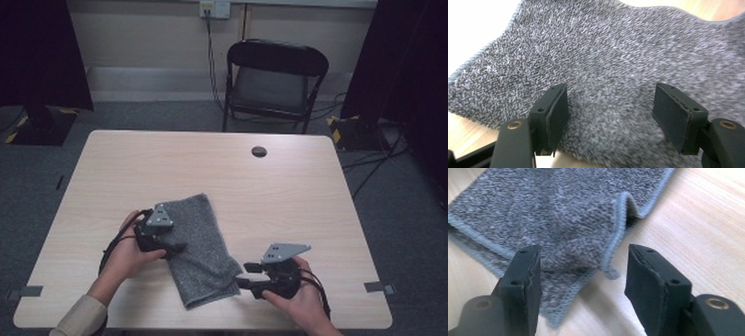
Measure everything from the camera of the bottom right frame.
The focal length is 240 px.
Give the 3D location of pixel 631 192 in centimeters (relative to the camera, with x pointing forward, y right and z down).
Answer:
(17.6, 2.4, -4.3)

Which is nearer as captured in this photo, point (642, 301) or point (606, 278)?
point (642, 301)

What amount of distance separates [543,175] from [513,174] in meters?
0.027

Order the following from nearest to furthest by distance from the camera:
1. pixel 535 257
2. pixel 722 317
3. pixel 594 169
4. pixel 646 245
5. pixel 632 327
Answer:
pixel 722 317
pixel 535 257
pixel 632 327
pixel 646 245
pixel 594 169

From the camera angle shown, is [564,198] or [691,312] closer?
[691,312]

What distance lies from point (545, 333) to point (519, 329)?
6.9 cm

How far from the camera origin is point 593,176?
18.1 centimetres

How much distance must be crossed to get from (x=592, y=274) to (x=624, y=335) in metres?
0.039

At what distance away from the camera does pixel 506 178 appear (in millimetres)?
188

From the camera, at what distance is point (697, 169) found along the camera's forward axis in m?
0.193

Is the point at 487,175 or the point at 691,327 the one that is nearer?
the point at 691,327

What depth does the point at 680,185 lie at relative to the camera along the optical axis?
18.6cm

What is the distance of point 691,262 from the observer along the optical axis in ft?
0.499

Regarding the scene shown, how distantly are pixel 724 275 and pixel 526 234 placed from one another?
4.86 inches

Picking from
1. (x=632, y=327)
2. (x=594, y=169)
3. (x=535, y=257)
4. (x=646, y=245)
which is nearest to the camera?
(x=535, y=257)

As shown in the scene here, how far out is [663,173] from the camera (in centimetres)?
18.5

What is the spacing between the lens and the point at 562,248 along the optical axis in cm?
13.9

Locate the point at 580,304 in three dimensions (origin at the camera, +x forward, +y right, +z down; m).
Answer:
(0.142, -0.010, 0.031)

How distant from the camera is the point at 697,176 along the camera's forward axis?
18.9 cm

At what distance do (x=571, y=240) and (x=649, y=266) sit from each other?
62mm

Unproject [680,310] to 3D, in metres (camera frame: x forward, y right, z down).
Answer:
(0.076, 0.025, 0.017)

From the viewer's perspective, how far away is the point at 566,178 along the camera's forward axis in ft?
0.588
